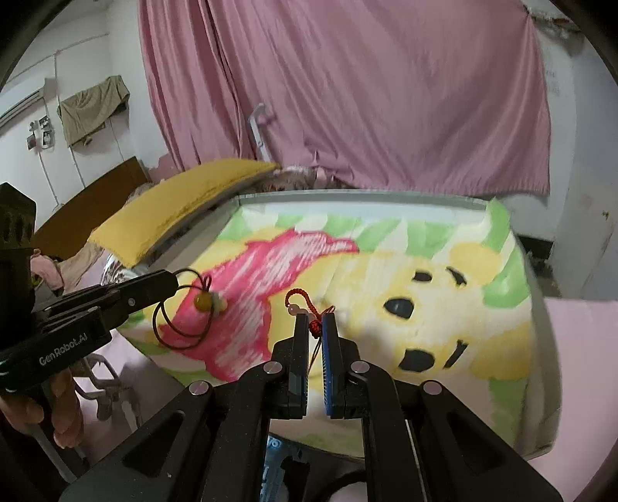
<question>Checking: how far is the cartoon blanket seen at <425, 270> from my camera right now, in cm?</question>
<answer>19.1cm from the camera.</answer>
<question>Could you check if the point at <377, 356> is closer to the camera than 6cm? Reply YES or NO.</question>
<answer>NO.</answer>
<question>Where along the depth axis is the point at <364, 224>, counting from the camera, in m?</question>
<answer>The depth is 0.266m.</answer>
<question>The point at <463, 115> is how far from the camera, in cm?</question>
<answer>Approximately 73.2cm.</answer>
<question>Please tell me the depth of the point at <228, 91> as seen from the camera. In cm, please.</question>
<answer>Roughly 106.1cm from the viewpoint.</answer>
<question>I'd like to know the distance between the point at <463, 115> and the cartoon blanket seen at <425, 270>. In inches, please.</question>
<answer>They're about 39.9in apart.</answer>
